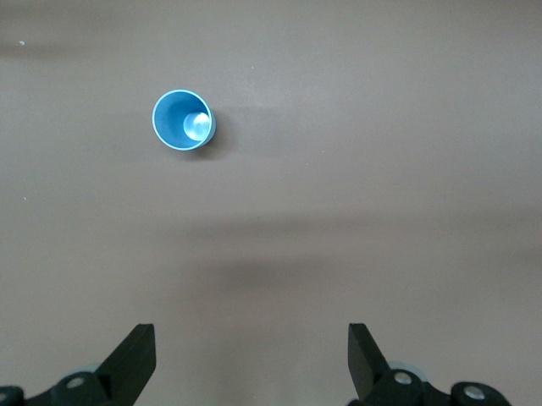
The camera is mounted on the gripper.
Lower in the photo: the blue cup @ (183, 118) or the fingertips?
the fingertips
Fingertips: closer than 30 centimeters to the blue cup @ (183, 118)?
no
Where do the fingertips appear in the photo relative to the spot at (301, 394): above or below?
above
